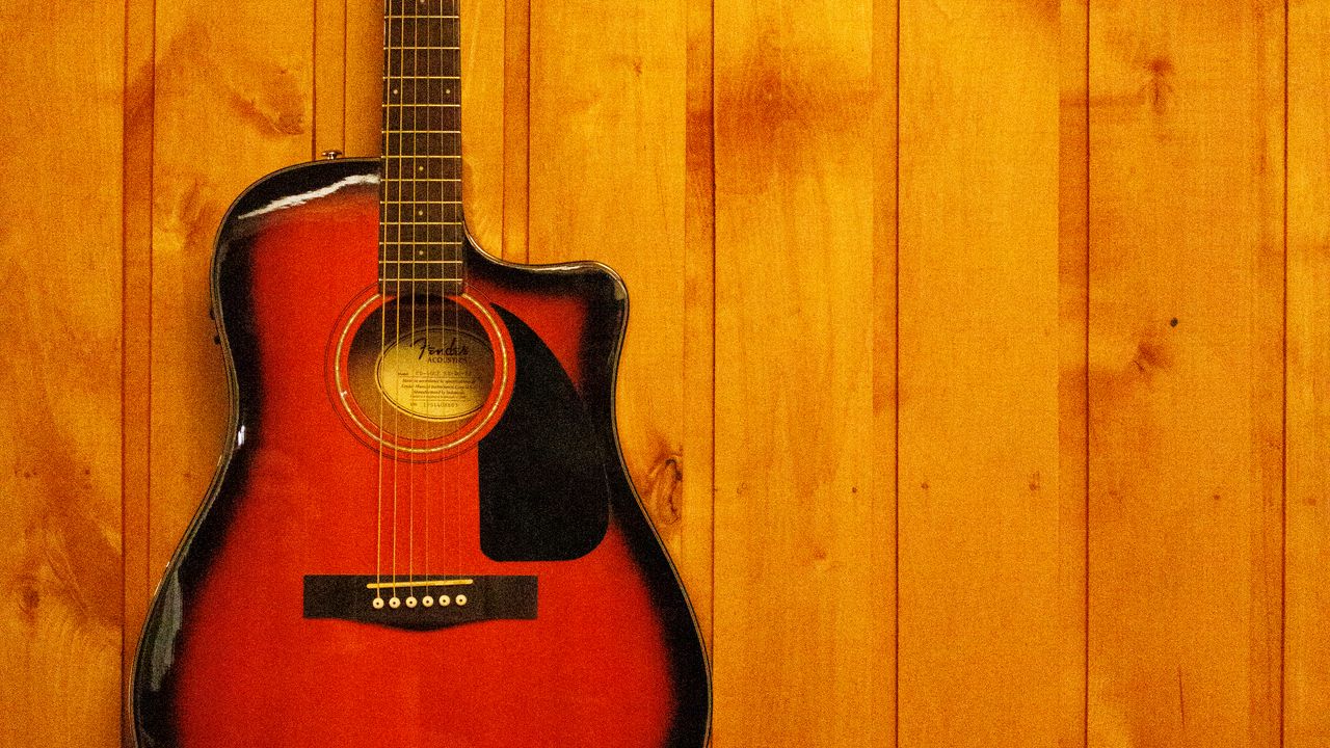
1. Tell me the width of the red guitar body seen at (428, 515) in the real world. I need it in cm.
42.2 cm
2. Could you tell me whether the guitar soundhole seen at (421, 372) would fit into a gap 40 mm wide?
no
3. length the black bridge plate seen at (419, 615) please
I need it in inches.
6.1 in
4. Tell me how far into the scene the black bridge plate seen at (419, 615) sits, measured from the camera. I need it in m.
0.954 m
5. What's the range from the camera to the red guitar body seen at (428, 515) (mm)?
964 mm
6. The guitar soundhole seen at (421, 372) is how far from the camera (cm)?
99.0 cm
